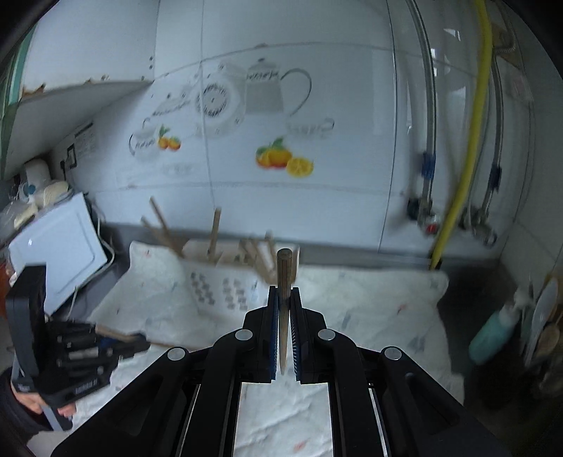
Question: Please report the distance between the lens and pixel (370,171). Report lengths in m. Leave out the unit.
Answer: 0.315

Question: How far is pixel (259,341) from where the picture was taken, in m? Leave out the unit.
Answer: 0.078

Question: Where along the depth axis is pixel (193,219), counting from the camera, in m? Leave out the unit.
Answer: 0.451

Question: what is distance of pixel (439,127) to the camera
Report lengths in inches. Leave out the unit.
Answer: 9.5

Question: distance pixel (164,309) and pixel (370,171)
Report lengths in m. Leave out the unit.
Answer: 0.474

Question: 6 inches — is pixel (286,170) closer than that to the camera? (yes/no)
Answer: No

